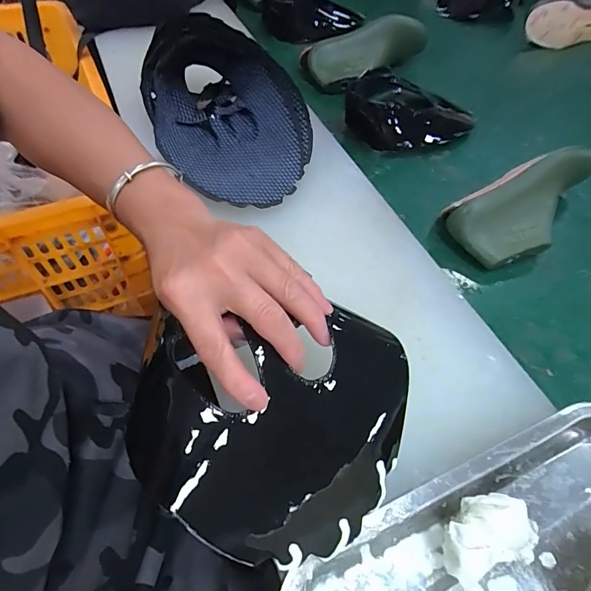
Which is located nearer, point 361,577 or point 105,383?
point 361,577

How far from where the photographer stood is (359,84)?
584mm

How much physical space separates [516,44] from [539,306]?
0.612 meters

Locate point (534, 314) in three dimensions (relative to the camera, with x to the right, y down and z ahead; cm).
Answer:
(25.5, 2.0, 41.9)

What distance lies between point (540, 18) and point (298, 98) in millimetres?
565

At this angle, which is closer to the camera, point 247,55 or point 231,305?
point 231,305

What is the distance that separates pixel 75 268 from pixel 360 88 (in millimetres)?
488

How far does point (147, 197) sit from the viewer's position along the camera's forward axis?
275 millimetres

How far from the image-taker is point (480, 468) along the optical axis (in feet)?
0.875

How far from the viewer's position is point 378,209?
1.424ft

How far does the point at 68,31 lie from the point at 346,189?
677mm

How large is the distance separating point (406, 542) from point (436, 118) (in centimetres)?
54.2

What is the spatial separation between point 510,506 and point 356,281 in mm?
218

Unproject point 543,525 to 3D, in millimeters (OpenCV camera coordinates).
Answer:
(164, 152, 261)

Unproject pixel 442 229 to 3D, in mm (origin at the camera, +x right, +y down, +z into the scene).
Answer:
(179, -81, 478)

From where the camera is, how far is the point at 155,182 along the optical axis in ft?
0.930

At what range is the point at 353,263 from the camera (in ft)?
1.313

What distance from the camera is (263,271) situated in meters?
0.233

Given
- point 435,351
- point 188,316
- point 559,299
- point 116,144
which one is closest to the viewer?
point 188,316

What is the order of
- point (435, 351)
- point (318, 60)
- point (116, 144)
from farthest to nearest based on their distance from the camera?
1. point (318, 60)
2. point (435, 351)
3. point (116, 144)

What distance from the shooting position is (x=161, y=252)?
24.6 centimetres

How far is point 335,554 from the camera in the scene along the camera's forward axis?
0.231 meters

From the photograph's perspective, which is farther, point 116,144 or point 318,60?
point 318,60
